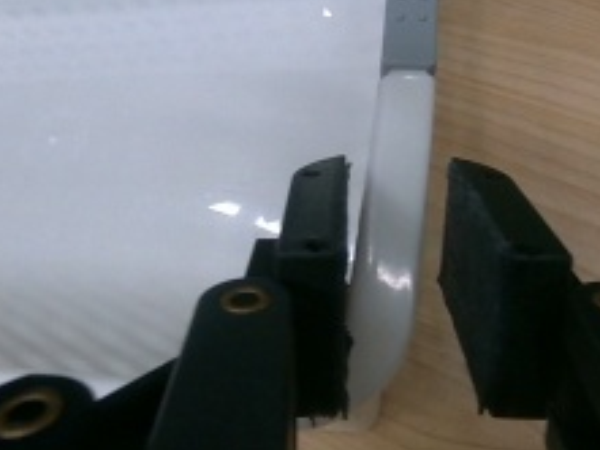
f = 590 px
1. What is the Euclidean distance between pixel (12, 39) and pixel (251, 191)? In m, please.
0.150 metres.
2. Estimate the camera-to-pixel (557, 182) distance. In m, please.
0.180 metres.
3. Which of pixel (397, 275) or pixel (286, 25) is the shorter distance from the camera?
Pixel (397, 275).
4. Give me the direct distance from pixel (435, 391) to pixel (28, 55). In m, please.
0.221 metres.
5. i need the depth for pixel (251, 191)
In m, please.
0.204 metres.
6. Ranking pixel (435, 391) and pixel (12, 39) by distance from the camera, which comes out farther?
Pixel (12, 39).
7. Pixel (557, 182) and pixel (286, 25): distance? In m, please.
0.122 metres.
